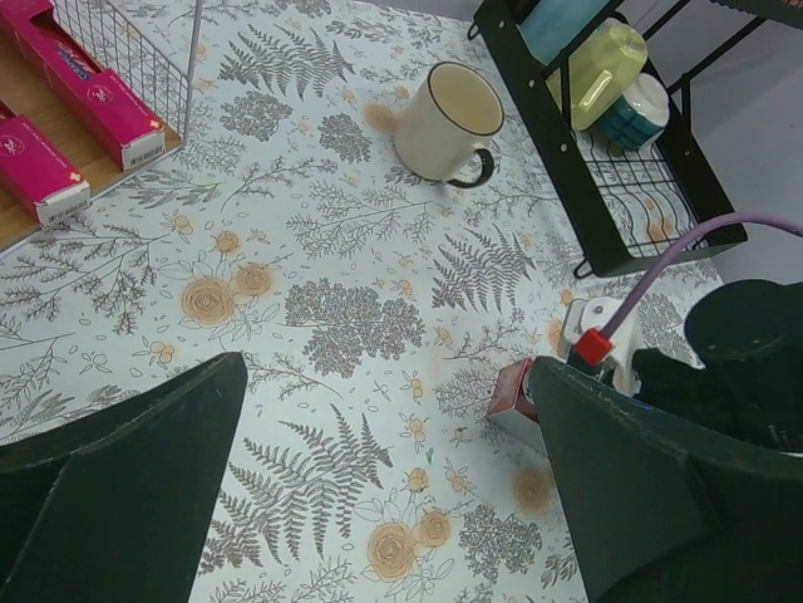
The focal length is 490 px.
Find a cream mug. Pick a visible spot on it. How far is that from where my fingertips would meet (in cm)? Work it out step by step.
Where the fingertips would meet: at (387, 365), depth ≈ 14.9 cm
Cream mug: at (453, 116), depth ≈ 49.9 cm
Ahead = object depth - fingertip depth = 49.9 - 14.9 = 35.0 cm
Right of the fingertips ≈ 6.4 cm
Down from the fingertips ≈ -21.1 cm
Total distance = √(ahead² + right² + down²) = √(35.0² + 6.4² + (-21.1)²) = 41.4 cm
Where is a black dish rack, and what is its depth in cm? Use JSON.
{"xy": [665, 182], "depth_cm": 73.5}
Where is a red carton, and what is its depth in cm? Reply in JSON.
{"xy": [129, 131], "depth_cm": 35.6}
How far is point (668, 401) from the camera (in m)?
0.342
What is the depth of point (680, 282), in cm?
68.2
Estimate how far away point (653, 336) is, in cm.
60.9
